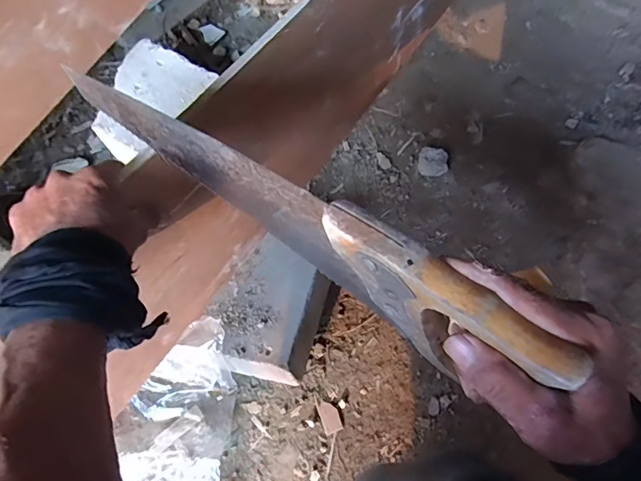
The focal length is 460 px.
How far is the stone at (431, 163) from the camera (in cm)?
79.3
